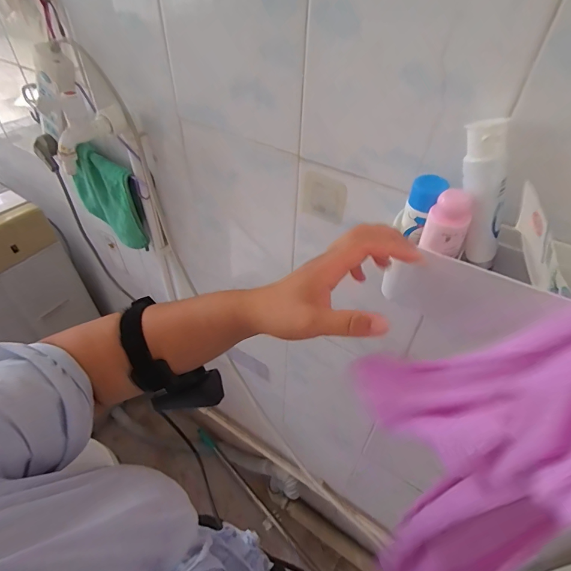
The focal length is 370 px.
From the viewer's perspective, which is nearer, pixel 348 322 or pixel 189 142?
pixel 348 322

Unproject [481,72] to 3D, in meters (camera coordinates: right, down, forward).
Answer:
(0.160, -0.173, 0.304)

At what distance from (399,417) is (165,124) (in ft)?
1.658

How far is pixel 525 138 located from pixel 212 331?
0.305m

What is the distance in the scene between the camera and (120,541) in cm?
22.4

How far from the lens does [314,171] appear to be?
449 mm

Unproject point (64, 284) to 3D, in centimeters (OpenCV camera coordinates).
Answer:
(-54.2, -0.4, 91.6)

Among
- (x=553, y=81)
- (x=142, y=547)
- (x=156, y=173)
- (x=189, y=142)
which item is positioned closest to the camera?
(x=142, y=547)

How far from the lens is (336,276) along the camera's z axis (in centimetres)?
28.3

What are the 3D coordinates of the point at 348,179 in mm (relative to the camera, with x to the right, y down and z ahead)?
(72, -122, 429)

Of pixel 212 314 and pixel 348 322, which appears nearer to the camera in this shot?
pixel 348 322

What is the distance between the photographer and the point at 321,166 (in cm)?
43.8

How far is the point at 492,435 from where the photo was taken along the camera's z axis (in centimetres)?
22.0

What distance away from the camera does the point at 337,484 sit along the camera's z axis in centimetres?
94.2

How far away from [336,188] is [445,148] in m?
0.133

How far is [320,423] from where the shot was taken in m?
0.823

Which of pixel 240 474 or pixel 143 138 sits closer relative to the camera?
pixel 143 138

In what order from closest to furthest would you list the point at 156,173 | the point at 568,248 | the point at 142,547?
the point at 142,547 < the point at 568,248 < the point at 156,173

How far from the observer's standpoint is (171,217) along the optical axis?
688 mm

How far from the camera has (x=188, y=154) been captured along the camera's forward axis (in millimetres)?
573

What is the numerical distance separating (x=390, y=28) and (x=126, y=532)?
17.02 inches

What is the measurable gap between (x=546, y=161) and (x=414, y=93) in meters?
0.127

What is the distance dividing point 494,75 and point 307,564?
126.9 centimetres
